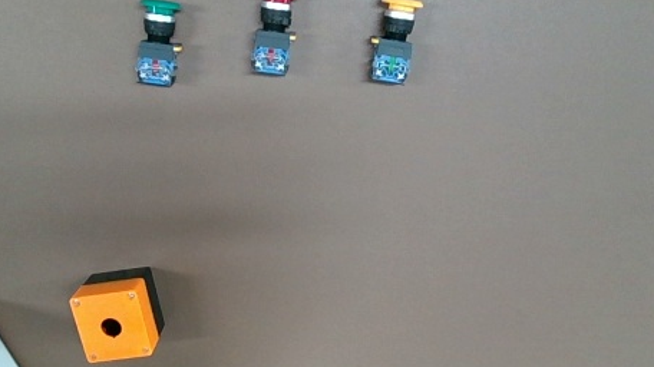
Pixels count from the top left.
1. Planning a pinch grasp: is the orange box narrower than the 60 millimetres finger gap? Write 1 for yes and 0 for no.
0
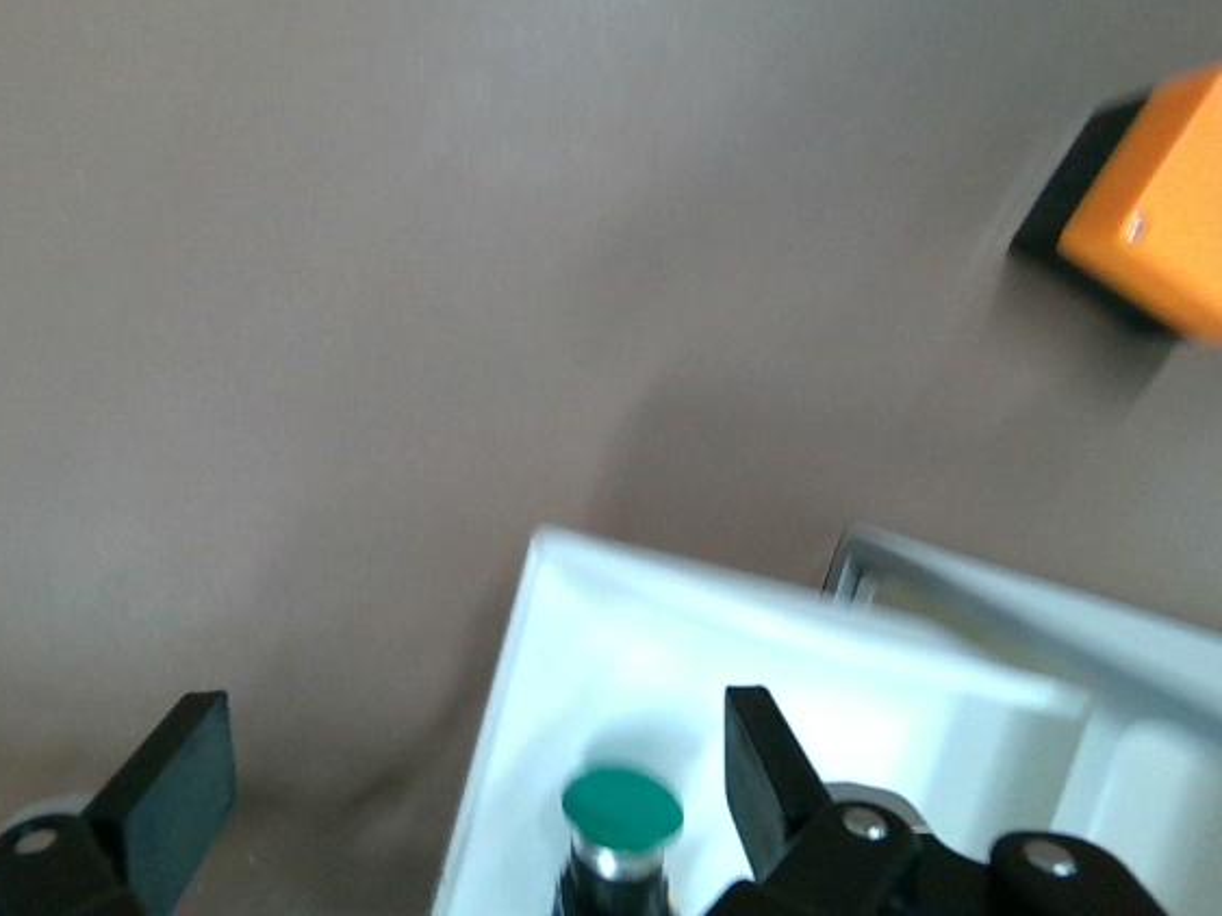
2. Planning a pinch grasp: is the green-capped button narrower than the 10 millimetres finger gap? Write 1 for yes and 0 for no.
0
